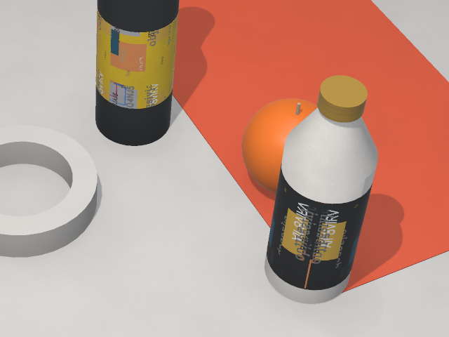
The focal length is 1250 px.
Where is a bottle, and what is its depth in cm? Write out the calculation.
Pixel: (322, 196)
Endpoints: (278, 178), (368, 199)
Span in the image = √((368 - 278)² + (199 - 178)²) = 92 px
Actual span ≈ 6.1 cm
Distance from the camera = focal length × actual span / span in the image = 1250 × 6.1 / 92 = 82.9 cm
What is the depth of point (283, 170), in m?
0.826
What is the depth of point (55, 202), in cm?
93.4
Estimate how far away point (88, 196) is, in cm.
90.9
